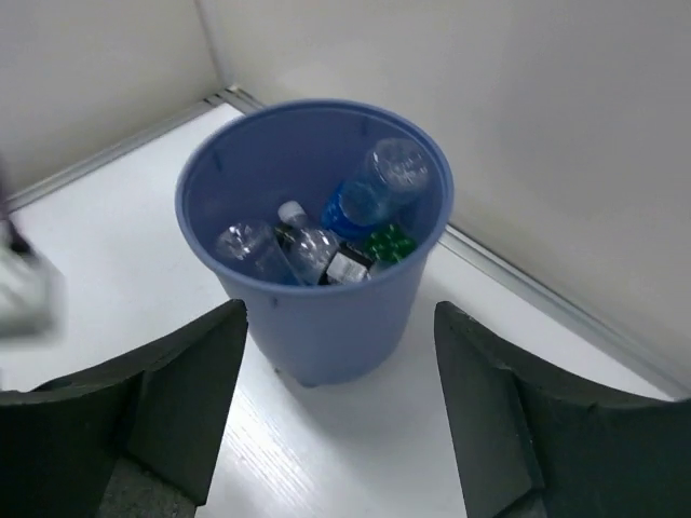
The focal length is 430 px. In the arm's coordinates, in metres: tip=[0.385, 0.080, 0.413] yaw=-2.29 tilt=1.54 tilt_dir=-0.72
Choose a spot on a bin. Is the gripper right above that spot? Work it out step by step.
Bin: pixel (324, 312)
Where the gripper would land: (344, 497)
Offset right in the picture ≈ -0.017 m
Offset up in the picture ≈ 0.097 m
Picture right, in the arm's axes = (cos(yaw), sin(yaw)) = (cos(-2.29), sin(-2.29)) = (-0.659, -0.752)
Picture up, in the arm's axes = (-sin(yaw), cos(yaw)) = (0.752, -0.659)
Move = offset right × picture right + offset up × picture up = -0.017 × (-0.659, -0.752) + 0.097 × (0.752, -0.659) = (0.084, -0.051) m
Target = tip + move = (0.385, 0.080) + (0.084, -0.051) = (0.469, 0.029) m
Length of the move = √(0.084² + (-0.051)²) = 0.098 m
Lined up (within 0.02 m)? 0.098 ≥ 0.02, so no
